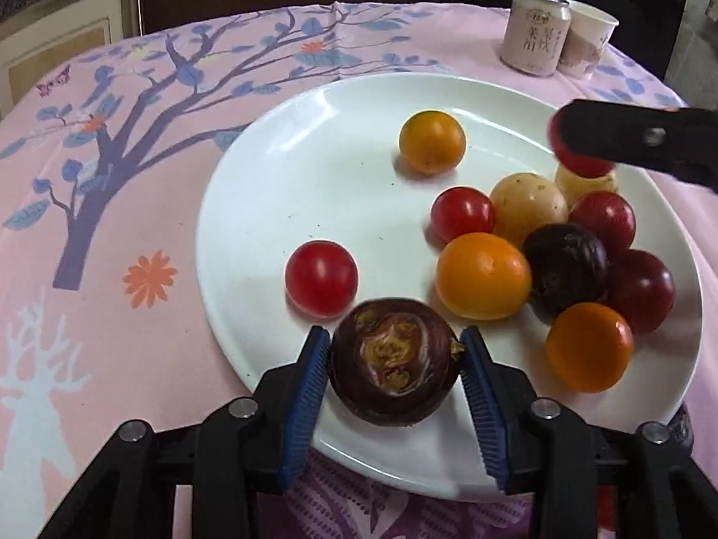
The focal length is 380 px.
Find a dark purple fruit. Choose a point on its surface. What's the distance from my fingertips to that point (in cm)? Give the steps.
Where the fingertips would meet: pixel (392, 343), depth ~ 13.1 cm
Dark purple fruit: pixel (397, 353), depth ~ 10.6 cm
Forward = object depth - fingertip depth = 10.6 - 13.1 = -2.5 cm
Right of the fingertips ~ 0.1 cm
Down from the fingertips ~ -0.3 cm
Total distance = sqrt(forward**2 + right**2 + down**2) = sqrt((-2.5)**2 + 0.1**2 + (-0.3)**2) = 2.5 cm
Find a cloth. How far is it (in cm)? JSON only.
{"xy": [112, 189], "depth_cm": 20.1}
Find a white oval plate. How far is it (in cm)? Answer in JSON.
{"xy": [311, 172], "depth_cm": 20.7}
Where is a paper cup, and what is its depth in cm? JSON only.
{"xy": [592, 27], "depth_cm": 32.8}
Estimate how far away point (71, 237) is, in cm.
17.4
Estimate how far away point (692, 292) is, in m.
0.15
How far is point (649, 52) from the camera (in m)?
1.09
